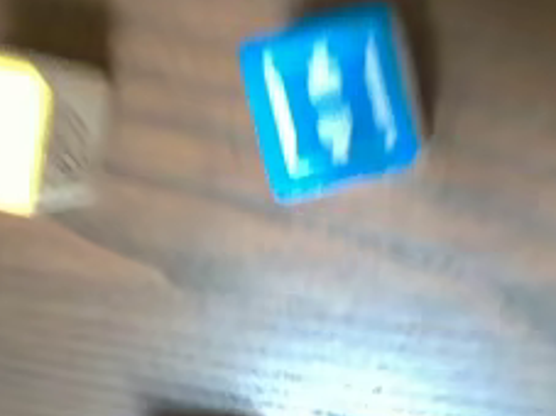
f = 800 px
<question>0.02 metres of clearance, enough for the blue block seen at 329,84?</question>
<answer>No</answer>
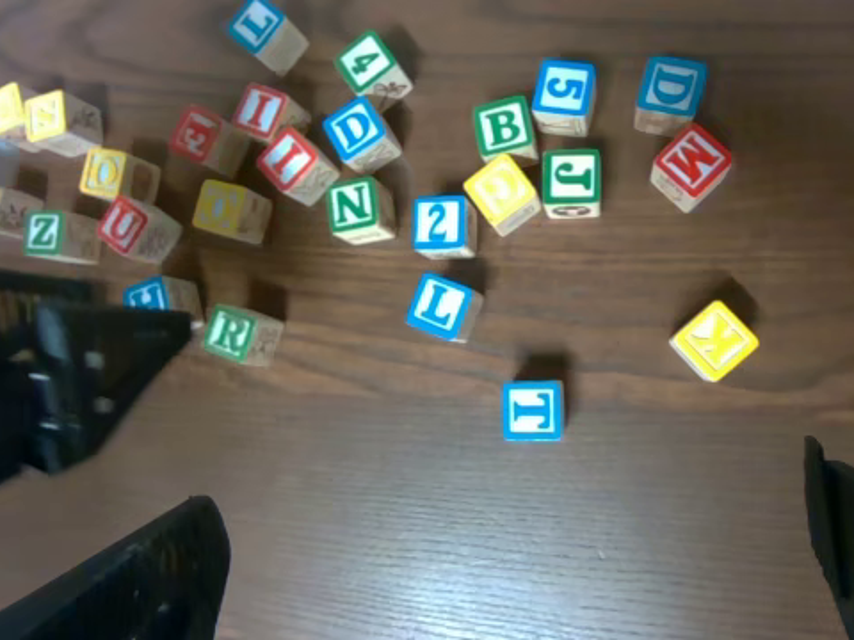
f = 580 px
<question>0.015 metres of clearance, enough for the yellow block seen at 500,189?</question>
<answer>No</answer>
